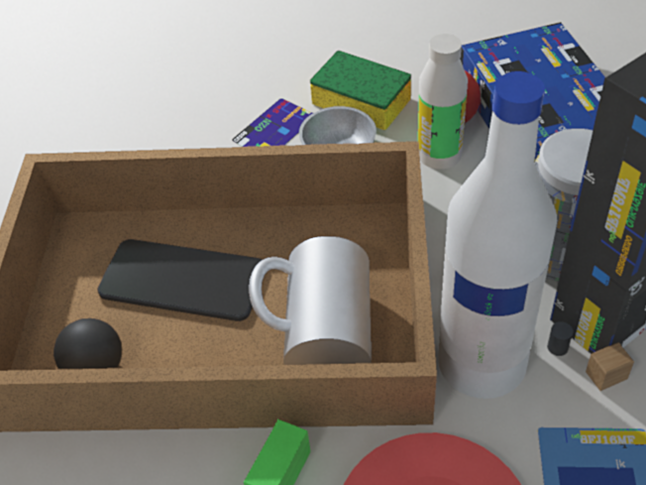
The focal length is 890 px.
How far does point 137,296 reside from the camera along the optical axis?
0.821 m

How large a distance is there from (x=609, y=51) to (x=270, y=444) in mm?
634

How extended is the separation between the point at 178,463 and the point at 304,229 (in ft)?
0.868

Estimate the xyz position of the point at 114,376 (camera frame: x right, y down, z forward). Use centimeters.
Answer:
(-16.2, 10.4, 68.9)

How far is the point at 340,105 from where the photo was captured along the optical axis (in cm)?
97.2

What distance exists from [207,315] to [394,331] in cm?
17.1

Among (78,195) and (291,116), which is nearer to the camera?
(78,195)

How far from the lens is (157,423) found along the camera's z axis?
0.733 m

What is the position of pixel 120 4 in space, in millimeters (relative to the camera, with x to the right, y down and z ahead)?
(-262, -307, 1151)

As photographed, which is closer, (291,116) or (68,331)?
(68,331)

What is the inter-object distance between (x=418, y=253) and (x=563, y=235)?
0.419 feet

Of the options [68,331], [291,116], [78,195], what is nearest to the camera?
[68,331]

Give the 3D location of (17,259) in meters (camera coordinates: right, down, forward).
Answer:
(-0.277, 0.015, 0.807)

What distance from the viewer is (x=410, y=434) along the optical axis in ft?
2.322

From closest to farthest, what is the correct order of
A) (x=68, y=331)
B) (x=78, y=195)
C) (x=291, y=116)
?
(x=68, y=331) < (x=78, y=195) < (x=291, y=116)

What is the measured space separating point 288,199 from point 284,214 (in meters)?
0.015

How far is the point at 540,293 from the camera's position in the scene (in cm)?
65.9

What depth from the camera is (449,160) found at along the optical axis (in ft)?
2.994

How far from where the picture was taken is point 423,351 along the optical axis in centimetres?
68.6

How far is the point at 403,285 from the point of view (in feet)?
2.693

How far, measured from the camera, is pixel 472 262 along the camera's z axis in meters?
0.618

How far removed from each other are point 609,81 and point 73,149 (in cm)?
60.7
